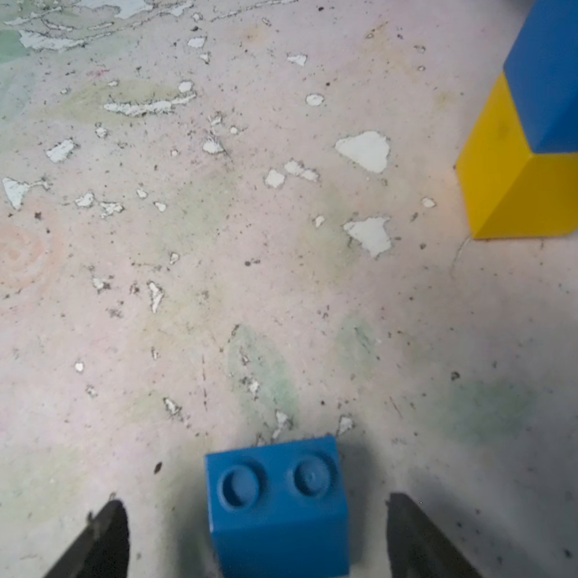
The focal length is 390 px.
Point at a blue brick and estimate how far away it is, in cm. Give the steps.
Location: (278, 508)
Endpoints: (210, 526), (347, 505)
Apparent size = sqrt((347 - 210)**2 + (526 - 505)**2) = 139 px
Actual size ~ 3.1 cm
Distance from the camera = focal length * actual size / apparent size = 390 * 3.1 / 139 = 8.7 cm
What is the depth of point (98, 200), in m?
0.155
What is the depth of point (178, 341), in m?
0.133
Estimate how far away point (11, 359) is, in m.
0.135
